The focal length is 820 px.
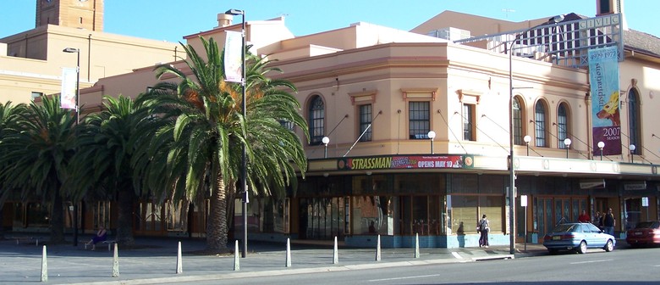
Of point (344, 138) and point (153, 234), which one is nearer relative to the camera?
point (344, 138)

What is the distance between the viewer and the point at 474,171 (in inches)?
1476

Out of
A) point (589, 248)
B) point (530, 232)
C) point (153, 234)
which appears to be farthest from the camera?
point (153, 234)

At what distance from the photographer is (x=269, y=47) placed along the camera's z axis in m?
48.5

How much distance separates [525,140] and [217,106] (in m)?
15.8

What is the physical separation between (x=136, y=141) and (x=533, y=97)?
20186 millimetres

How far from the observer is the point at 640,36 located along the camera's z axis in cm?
5634

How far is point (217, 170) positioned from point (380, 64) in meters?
9.63

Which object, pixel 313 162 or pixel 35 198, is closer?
pixel 313 162

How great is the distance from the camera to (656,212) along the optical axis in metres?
49.3

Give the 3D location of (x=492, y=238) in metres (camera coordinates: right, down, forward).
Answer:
(7.78, 4.61, 39.38)

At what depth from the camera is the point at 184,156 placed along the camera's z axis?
3262cm

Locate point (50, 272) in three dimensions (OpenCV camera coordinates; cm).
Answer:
(-885, 411, 2594)

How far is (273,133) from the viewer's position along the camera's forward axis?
3372 cm

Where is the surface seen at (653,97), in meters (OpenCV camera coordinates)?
(19.39, -2.71, 49.09)

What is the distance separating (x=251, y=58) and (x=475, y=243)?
535 inches

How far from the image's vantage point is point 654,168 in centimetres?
4381

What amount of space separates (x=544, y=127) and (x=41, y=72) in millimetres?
41292

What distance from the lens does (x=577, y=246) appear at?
1363 inches

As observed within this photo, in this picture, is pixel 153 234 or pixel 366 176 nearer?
pixel 366 176

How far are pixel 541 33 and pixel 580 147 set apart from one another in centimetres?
1771

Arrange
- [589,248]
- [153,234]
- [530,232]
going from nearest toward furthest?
1. [589,248]
2. [530,232]
3. [153,234]

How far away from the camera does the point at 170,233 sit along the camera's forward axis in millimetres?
49562
